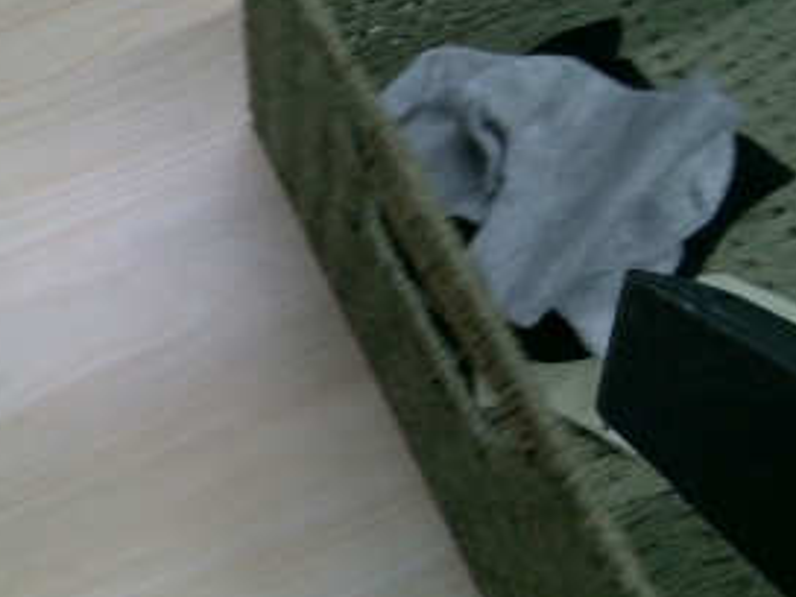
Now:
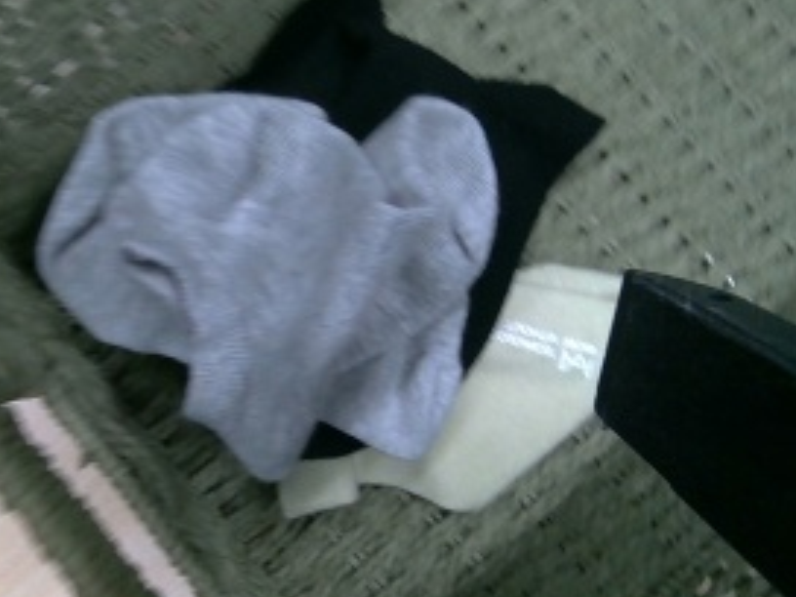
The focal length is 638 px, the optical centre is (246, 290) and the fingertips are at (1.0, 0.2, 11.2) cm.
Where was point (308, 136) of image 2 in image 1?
[599, 89]
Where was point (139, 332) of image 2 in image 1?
[440, 190]
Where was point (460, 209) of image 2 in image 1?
[701, 173]
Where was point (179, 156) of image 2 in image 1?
[495, 82]
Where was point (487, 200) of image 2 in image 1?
[722, 171]
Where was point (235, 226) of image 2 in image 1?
[529, 137]
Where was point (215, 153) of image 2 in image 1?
[527, 83]
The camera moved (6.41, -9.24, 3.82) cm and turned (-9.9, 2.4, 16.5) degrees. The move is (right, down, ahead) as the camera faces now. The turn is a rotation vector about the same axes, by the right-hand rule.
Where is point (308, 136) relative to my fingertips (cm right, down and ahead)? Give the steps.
Match in image 1: (599, 89)
Lens distortion: small
Without the rotation = (599, 89) rotated by (9.9, -2.4, -16.5) degrees = (502, -131)
Shift in y = -131 − 136 = -267 px
Pixels from centre = -131 − 290 = -421 px
Depth = (focal length × move down − pixels from centre × move ahead) / shift = (638 × (-9.24) − (-421) × 3.82) / (-267) = (-5895.12 − (-1608.22)) / (-267) = -4286.9 / (-267) = 16.1 cm
Right of the camera = (x − centre x) × depth / focal length = (308 − 246) × 16.1 / 638 = 1.6 cm
Down from the camera = (y − centre y) × depth / focal length = (136 − 290) × 16.1 / 638 = -3.9 cm
From the fingertips = (right, down, depth) − fingertips = (1.6, -3.9, 16.1) − (1.0, 0.2, 11.2) = (0.6, -4.1, 4.9) cm
Is that point where the fingertips would close? no
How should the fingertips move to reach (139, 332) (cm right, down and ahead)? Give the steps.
Match in image 1: (440, 190)
Lens distortion: small
Without the rotation = (440, 190) rotated by (9.9, -2.4, -16.5) degrees = (367, 26)
Shift in y = 26 − 332 = -306 px
Pixels from centre = 26 − 290 = -264 px
Depth = (focal length × move down − pixels from centre × move ahead) / shift = (638 × (-9.24) − (-264) × 3.82) / (-306) = (-5895.12 − (-1008.48)) / (-306) = -4886.64 / (-306) = 16.0 cm
Right of the camera = (x − centre x) × depth / focal length = (139 − 246) × 16.0 / 638 = -2.7 cm
Down from the camera = (y − centre y) × depth / focal length = (332 − 290) × 16.0 / 638 = 1.1 cm
From the fingertips = (right, down, depth) − fingertips = (-2.7, 1.1, 16.0) − (1.0, 0.2, 11.2) = (-3.7, 0.9, 4.8) cm
Is that point where the fingertips would close? no
